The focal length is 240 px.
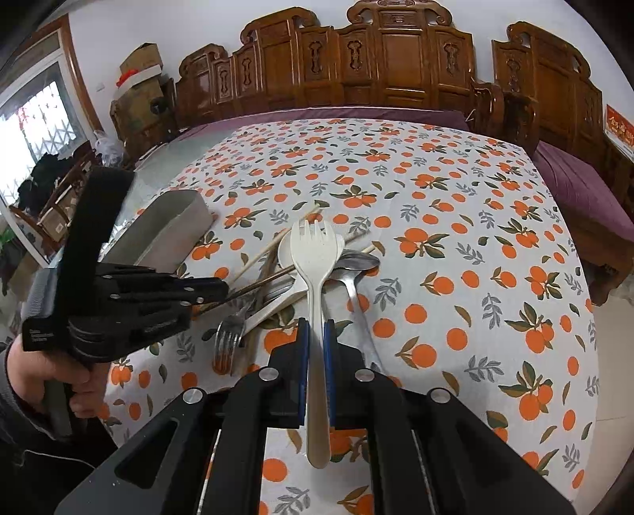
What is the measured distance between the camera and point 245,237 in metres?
0.32

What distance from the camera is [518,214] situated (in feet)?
0.85

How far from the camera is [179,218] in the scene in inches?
11.30

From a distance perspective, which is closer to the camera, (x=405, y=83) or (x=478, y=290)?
(x=478, y=290)

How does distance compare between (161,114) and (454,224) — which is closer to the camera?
(454,224)

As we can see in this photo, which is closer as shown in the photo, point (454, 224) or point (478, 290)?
point (478, 290)

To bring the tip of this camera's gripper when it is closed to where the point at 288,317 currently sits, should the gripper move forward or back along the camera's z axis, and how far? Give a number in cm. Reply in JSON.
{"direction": "forward", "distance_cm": 9.8}

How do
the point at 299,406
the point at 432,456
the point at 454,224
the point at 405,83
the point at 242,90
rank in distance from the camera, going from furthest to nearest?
1. the point at 242,90
2. the point at 405,83
3. the point at 454,224
4. the point at 299,406
5. the point at 432,456

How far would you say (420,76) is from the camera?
32.01 inches

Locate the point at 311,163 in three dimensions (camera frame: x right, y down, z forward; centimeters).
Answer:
(-0.7, -19.0, 42.0)

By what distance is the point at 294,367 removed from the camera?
8.6cm

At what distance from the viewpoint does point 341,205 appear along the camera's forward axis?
0.32m

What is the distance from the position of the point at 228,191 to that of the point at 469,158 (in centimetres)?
46.1

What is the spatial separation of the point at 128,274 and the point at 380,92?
1.27 m

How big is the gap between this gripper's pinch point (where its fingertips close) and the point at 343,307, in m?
0.10

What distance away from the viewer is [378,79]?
91.6cm

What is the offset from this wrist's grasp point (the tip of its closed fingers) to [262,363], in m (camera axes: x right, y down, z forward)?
(-0.048, 0.049, 0.072)

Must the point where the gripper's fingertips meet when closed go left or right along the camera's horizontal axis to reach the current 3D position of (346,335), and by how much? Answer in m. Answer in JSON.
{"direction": "right", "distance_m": 0.026}

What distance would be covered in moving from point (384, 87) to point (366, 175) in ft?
3.16

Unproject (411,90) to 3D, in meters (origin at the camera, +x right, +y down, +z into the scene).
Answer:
(0.459, -0.847, 0.876)

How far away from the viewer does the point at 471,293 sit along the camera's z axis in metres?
0.20

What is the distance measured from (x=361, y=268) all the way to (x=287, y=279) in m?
0.08

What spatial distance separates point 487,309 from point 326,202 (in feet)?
0.80

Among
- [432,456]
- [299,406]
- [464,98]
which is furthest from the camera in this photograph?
[464,98]

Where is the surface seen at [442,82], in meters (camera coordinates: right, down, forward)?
(0.594, -0.864, 0.781)

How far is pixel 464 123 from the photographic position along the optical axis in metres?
0.75

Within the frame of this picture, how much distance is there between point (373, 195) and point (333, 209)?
6.2 cm
